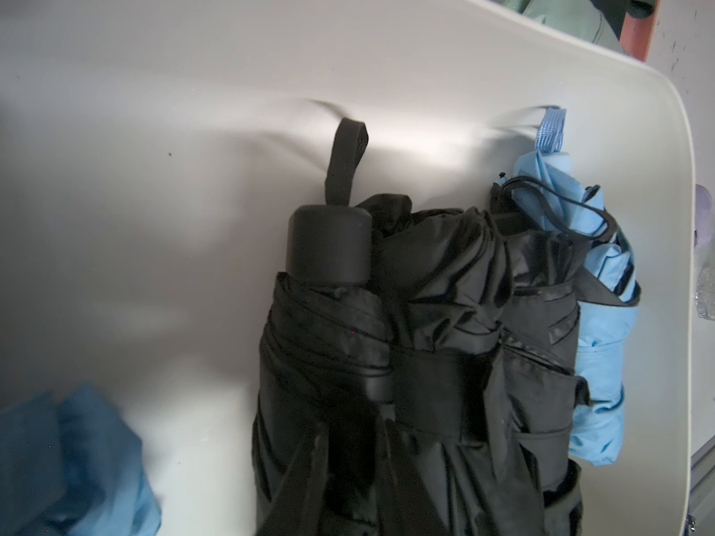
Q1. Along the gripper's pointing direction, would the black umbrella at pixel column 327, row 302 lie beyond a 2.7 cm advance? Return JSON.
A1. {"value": false}

